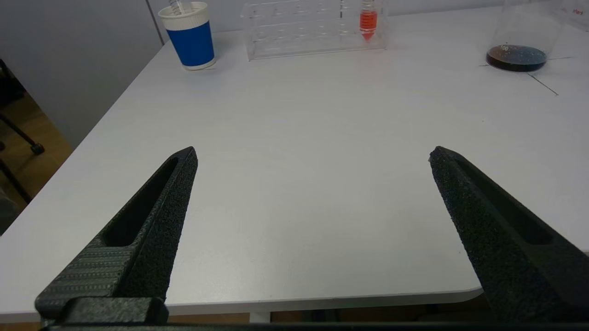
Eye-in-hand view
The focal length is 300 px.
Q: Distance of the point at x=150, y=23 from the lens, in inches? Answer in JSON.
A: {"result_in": 26.7}
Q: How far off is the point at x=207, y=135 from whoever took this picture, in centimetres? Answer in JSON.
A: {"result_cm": 36.5}
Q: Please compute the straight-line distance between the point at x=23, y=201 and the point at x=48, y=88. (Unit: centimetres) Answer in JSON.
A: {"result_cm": 100.3}
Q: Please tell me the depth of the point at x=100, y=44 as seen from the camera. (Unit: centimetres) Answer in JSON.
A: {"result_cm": 71.7}
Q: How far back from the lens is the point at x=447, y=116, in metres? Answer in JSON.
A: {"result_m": 0.349}
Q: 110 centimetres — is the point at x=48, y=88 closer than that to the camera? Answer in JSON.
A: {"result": true}
